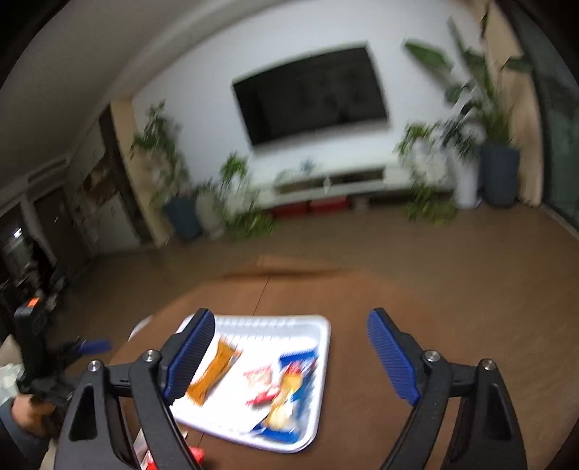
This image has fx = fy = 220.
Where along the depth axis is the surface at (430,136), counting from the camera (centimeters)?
138.4
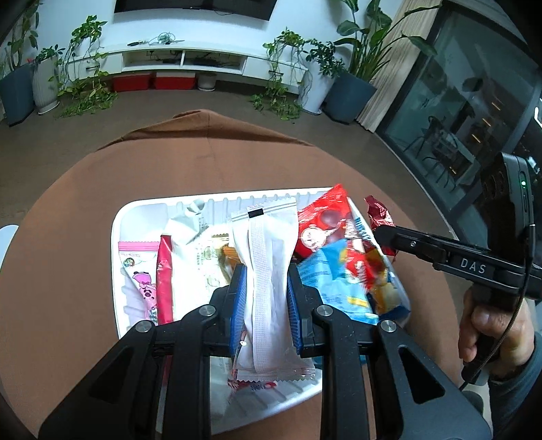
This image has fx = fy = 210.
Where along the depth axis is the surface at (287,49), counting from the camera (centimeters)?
132.5
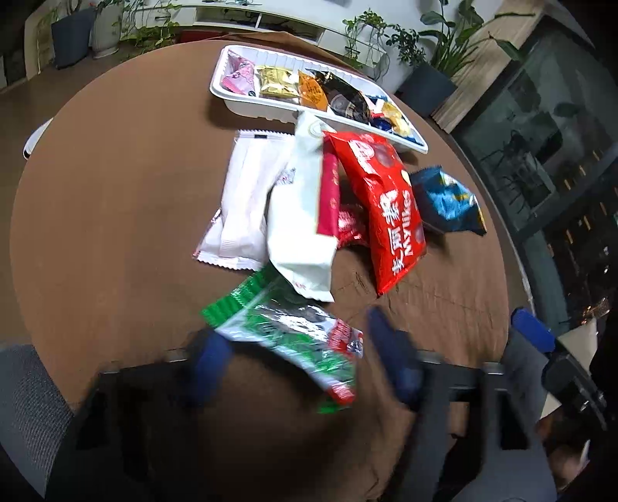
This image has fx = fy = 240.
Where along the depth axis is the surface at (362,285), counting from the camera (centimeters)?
17.5
